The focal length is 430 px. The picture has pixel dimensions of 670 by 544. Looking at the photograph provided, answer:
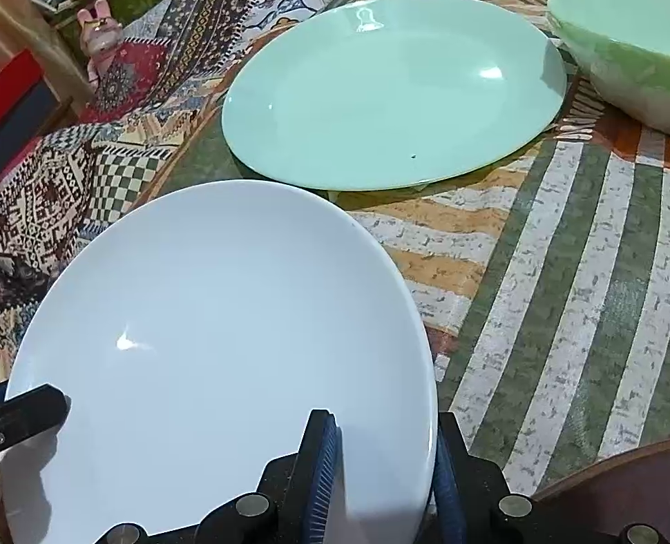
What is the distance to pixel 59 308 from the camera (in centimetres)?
17.0

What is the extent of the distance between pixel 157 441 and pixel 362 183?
0.12 m

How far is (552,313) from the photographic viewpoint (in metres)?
0.11

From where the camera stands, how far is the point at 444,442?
0.09 metres

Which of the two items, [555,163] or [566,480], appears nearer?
[566,480]

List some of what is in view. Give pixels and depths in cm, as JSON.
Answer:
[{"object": "green plate", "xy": [389, 99], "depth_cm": 20.8}]

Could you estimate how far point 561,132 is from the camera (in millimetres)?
159

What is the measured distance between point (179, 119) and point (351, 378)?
48.1 cm

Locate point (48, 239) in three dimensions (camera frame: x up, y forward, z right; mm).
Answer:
(60, 517, -415)

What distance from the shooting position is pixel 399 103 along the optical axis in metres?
0.20

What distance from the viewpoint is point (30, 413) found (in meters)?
0.14

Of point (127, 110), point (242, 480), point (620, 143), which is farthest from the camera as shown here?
point (127, 110)

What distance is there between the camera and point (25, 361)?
160 mm

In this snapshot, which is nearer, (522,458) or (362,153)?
(522,458)

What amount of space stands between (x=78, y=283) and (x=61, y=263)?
0.41m

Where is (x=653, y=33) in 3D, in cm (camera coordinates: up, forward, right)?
(14.0, 15.9, 16.7)

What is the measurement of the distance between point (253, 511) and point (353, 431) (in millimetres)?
46

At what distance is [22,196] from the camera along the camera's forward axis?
1.775ft
